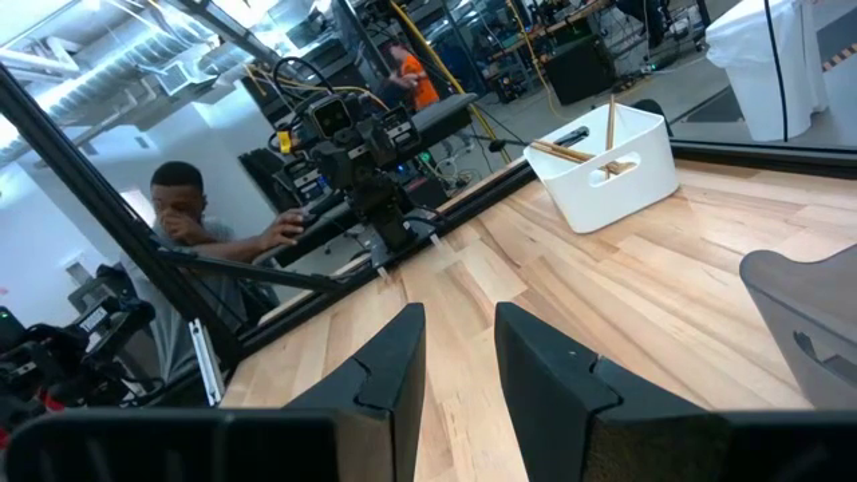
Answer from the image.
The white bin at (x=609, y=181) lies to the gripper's right.
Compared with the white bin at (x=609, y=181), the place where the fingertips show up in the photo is lower.
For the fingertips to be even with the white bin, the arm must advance 36 cm.
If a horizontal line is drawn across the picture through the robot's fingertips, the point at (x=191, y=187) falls above it.
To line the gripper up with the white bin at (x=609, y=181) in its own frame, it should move 19 cm to the right and 4 cm down.
